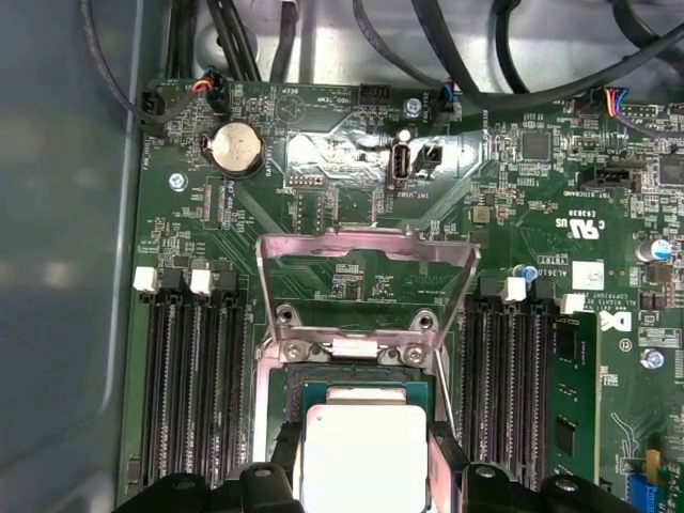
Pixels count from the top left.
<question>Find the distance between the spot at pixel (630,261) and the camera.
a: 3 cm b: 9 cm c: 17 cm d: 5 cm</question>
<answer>c: 17 cm</answer>
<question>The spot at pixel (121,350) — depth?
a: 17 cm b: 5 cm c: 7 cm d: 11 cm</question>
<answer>a: 17 cm</answer>
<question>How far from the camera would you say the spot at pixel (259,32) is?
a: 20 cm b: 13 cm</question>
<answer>a: 20 cm</answer>
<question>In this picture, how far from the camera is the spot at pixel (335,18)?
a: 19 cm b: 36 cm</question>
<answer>a: 19 cm</answer>
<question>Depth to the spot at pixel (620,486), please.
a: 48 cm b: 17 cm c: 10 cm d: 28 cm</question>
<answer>b: 17 cm</answer>
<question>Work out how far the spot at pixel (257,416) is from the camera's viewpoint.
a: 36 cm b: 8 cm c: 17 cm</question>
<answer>c: 17 cm</answer>
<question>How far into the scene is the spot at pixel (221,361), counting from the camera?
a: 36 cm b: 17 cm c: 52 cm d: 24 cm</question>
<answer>b: 17 cm</answer>
